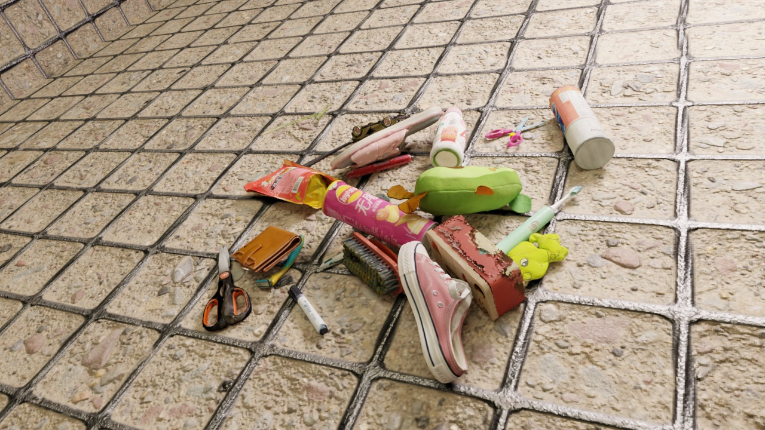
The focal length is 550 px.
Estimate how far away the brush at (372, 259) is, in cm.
92.3
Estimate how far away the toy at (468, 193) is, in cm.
97.0
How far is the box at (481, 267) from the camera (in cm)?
84.7
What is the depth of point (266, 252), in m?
1.019
